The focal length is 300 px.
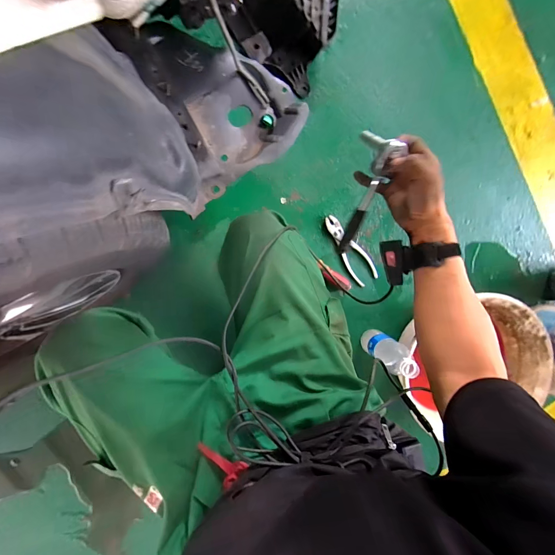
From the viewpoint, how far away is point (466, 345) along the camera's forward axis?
0.373 metres

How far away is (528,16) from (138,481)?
1516 mm

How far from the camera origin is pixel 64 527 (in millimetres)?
721

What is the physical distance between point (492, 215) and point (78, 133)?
2.960 ft

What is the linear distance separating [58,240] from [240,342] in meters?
0.282

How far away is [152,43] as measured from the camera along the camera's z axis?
0.502m

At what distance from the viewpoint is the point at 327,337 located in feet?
1.488

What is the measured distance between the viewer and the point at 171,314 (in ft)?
2.376

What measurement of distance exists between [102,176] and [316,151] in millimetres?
603

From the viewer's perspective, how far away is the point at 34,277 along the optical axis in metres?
0.259

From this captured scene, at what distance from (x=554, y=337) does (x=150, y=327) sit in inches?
34.81

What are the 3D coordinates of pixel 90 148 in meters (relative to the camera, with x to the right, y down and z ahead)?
(-0.133, -0.092, 0.211)

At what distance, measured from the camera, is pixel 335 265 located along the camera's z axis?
0.750 meters

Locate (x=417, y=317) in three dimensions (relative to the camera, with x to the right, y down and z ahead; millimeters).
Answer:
(204, 59, 440)

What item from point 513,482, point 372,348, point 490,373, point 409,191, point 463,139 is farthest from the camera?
point 463,139

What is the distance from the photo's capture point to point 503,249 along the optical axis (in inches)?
31.64

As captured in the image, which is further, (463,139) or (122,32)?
(463,139)

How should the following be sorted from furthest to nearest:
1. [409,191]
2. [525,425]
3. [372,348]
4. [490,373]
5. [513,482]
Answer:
[372,348] > [409,191] > [490,373] > [525,425] > [513,482]

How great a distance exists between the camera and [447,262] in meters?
0.414

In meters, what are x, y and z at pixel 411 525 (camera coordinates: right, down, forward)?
(0.099, 0.184, 0.219)

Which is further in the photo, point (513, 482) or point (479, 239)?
point (479, 239)

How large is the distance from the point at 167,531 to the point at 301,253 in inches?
17.84

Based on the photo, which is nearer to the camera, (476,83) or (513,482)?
(513,482)
